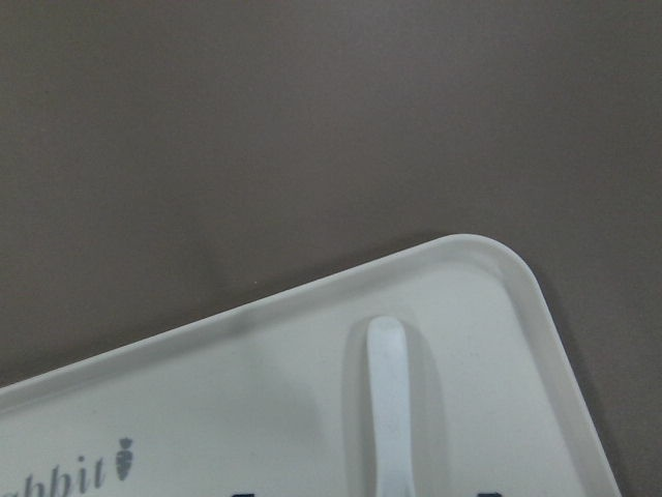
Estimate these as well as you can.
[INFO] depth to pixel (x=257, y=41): 9.1 in.
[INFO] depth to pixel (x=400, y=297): 8.5 in.
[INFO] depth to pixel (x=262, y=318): 8.3 in.
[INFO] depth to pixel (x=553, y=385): 8.2 in.
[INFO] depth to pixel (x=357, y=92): 9.0 in.
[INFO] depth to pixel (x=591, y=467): 8.0 in.
